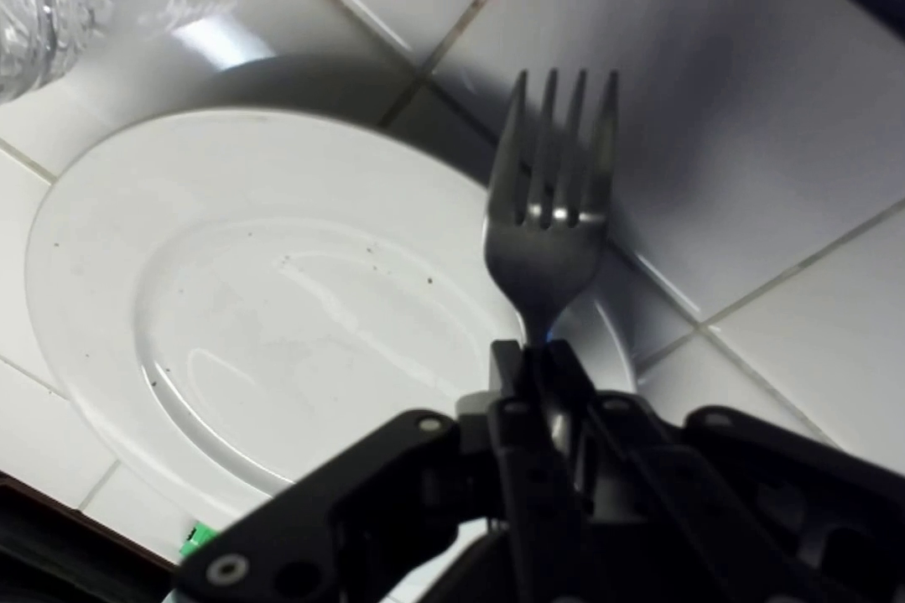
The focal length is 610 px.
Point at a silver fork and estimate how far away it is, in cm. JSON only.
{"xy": [543, 231], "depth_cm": 14.3}
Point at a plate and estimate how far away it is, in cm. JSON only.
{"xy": [268, 307], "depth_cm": 20.4}
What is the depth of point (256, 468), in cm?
25.5
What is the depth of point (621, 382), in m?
0.176
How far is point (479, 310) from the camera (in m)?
0.184
